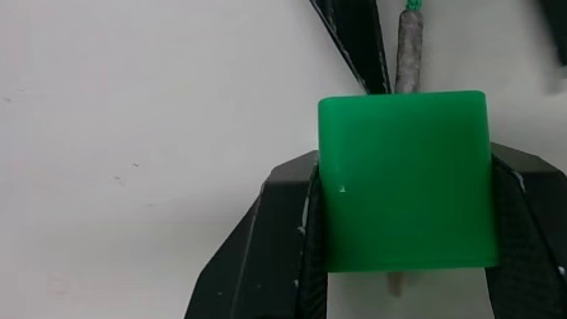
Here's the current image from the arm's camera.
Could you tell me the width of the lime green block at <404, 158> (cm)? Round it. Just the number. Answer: 3
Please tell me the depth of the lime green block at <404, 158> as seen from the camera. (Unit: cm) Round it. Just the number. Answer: 8
